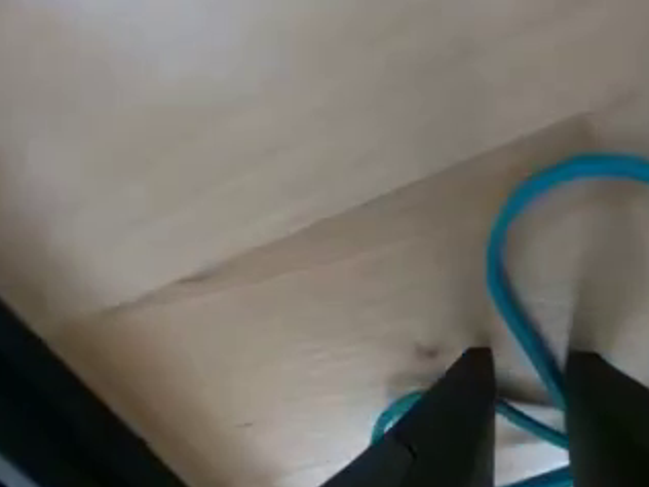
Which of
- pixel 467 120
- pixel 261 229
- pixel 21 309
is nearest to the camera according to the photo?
pixel 467 120

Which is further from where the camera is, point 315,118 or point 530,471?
point 530,471

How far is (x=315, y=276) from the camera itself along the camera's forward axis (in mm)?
102

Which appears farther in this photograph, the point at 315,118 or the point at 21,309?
the point at 21,309

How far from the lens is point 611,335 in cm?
8.9

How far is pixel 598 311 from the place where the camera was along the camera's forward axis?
8.7 centimetres

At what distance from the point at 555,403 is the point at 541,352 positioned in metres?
0.011

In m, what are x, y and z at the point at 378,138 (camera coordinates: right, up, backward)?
(0.007, 0.013, -0.086)

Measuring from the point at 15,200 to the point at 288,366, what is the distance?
0.164 ft

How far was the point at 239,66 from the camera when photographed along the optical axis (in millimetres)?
88

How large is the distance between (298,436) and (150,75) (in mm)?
67

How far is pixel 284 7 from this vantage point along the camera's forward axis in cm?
8.1

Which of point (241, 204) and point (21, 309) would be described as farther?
point (21, 309)

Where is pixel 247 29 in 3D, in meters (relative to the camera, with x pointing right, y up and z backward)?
(-0.009, 0.026, -0.084)

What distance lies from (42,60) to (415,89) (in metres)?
0.052

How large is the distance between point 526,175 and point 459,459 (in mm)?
36

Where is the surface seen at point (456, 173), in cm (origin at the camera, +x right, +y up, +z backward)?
(1.7, 0.9, -8.4)

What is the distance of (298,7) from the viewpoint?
0.264 ft

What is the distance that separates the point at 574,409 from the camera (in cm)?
9.0

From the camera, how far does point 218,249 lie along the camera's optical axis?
0.105 m

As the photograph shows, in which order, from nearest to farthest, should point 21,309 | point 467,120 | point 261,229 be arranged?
1. point 467,120
2. point 261,229
3. point 21,309

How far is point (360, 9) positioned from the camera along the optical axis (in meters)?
0.078
